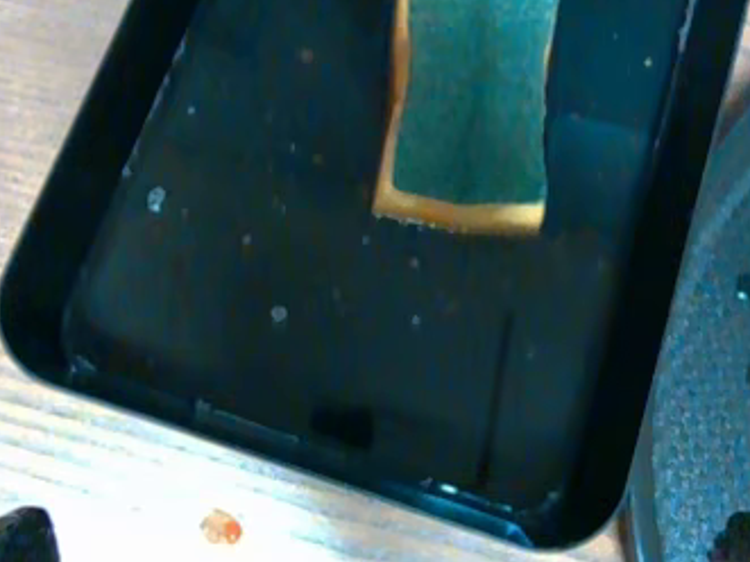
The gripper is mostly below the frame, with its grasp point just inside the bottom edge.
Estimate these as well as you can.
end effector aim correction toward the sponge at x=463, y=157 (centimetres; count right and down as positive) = (2.5, -0.7)
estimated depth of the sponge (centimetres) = 23.5
